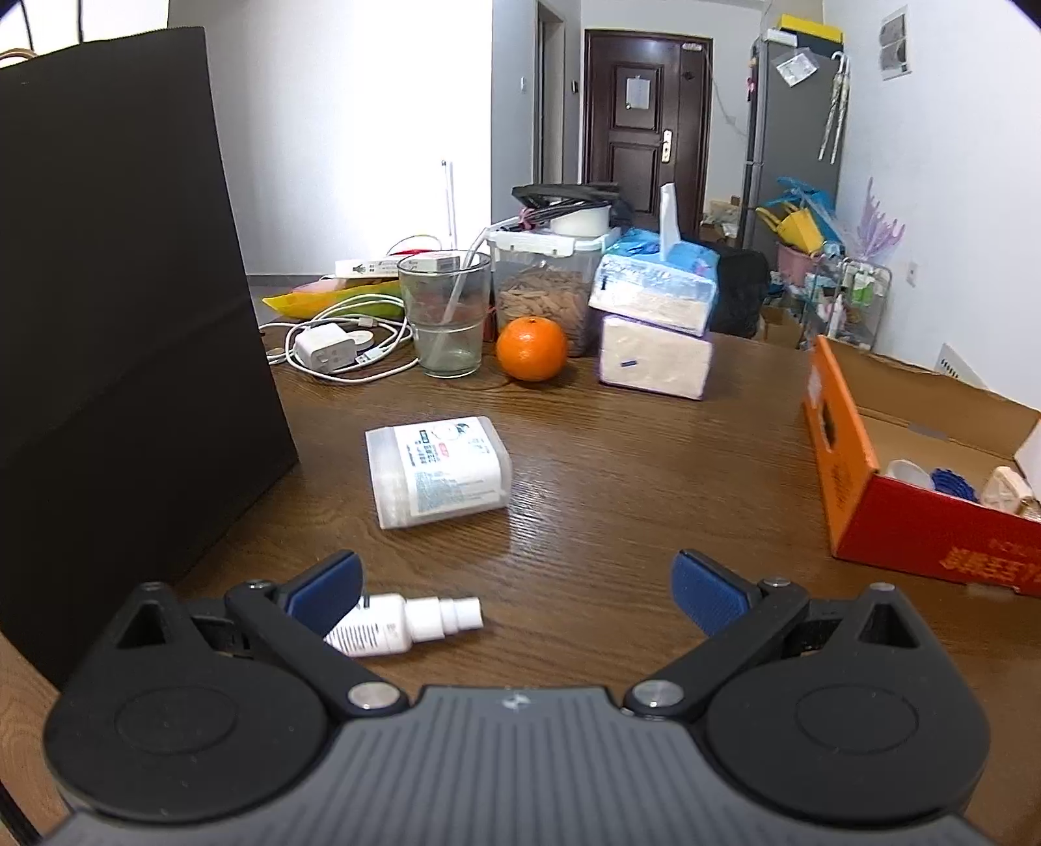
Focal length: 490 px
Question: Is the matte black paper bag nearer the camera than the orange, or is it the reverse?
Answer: matte black paper bag

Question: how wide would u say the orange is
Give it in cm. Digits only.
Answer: 6.3

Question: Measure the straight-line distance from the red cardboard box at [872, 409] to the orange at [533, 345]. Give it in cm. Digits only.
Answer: 35.2

